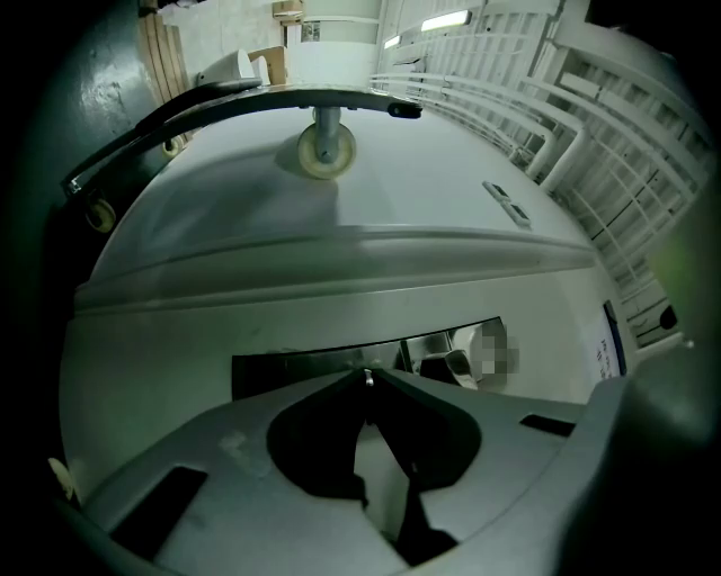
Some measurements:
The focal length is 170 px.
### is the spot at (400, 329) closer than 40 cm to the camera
yep

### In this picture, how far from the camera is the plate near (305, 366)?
approximately 14.4 cm

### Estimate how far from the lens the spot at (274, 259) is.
approximately 21.0 cm

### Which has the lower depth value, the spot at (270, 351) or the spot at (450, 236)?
the spot at (270, 351)

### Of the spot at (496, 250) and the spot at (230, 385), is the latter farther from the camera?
nope

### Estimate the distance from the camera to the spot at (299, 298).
approximately 18.8 cm

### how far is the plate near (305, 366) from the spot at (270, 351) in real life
approximately 4.4 cm

